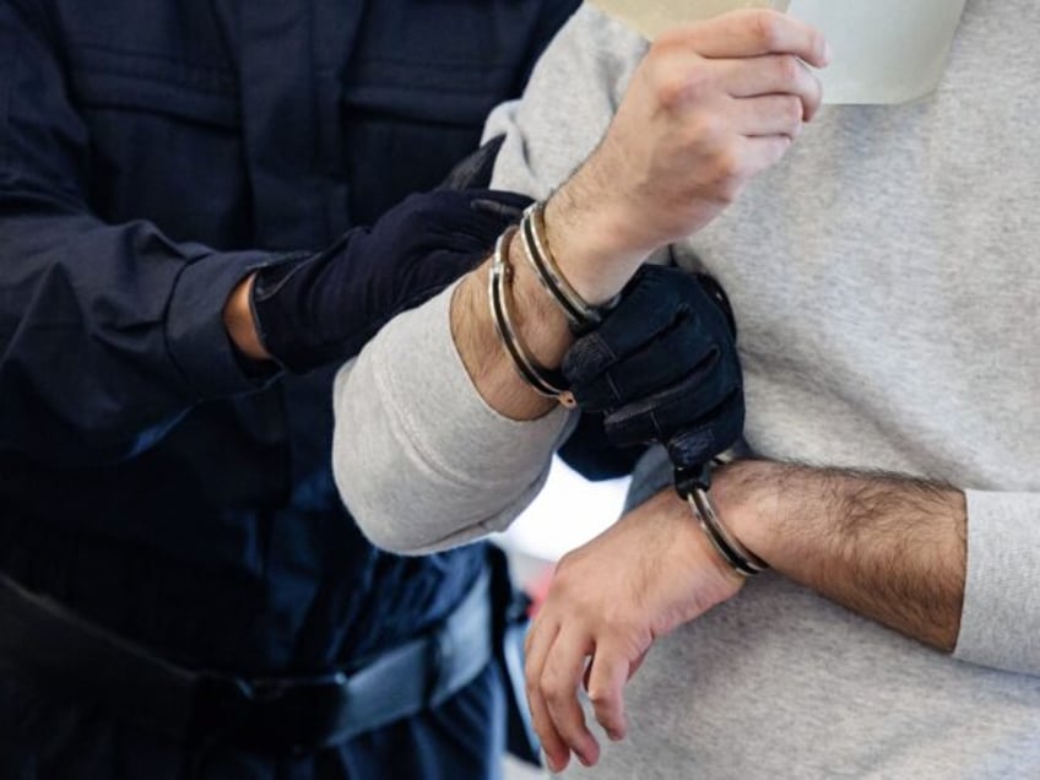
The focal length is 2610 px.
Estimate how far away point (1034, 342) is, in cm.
130.2
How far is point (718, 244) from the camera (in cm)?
136.8
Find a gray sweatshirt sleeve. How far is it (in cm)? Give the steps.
Position in the image: (431, 442)
Edge pixels: (372, 341), (485, 532)
Apparent size = sqrt((485 - 372)^2 + (532 - 341)^2) = 222 px
Real size: about 11.6 cm
Depth = focal length * real size / apparent size = 2610 * 11.6 / 222 = 136.4 cm
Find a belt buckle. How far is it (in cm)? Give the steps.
Position in the image: (271, 711)
Edge pixels: (194, 711), (345, 711)
Apparent size = 345 - 194 = 151 px
Real size: about 10.0 cm
Depth = focal length * real size / apparent size = 2610 * 10.0 / 151 = 172.8 cm
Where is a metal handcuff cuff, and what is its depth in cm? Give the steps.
Position in the image: (554, 288)
Edge pixels: (525, 210), (557, 401)
Apparent size = sqrt((557 - 525)^2 + (401 - 210)^2) = 194 px
Real size: about 9.8 cm
Depth = focal length * real size / apparent size = 2610 * 9.8 / 194 = 131.8 cm
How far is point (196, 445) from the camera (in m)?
1.671
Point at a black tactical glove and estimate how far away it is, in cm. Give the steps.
Position in the image: (375, 275)
Edge pixels: (260, 339), (520, 196)
Apparent size = sqrt((520 - 260)^2 + (339 - 196)^2) = 297 px
Real size: about 16.6 cm
Depth = focal length * real size / apparent size = 2610 * 16.6 / 297 = 145.9 cm
